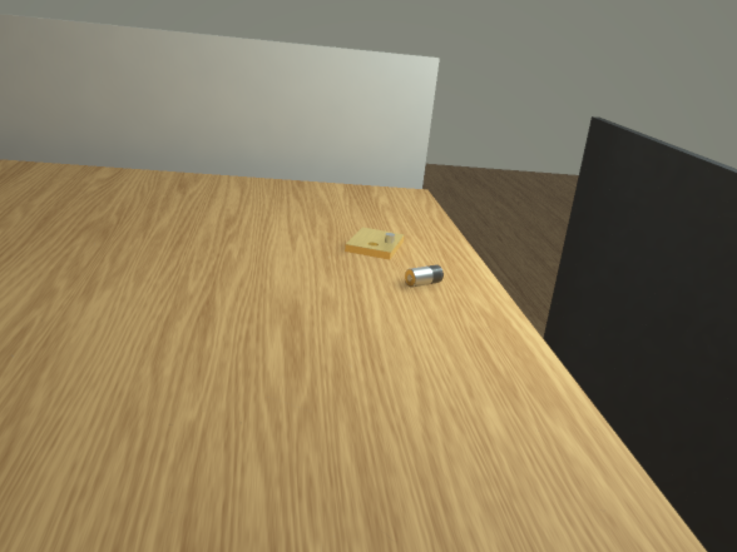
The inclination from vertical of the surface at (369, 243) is 88 degrees.
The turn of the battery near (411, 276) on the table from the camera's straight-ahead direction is 54 degrees.
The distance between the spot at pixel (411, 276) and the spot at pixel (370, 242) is 155 millimetres.
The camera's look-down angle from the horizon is 21 degrees.
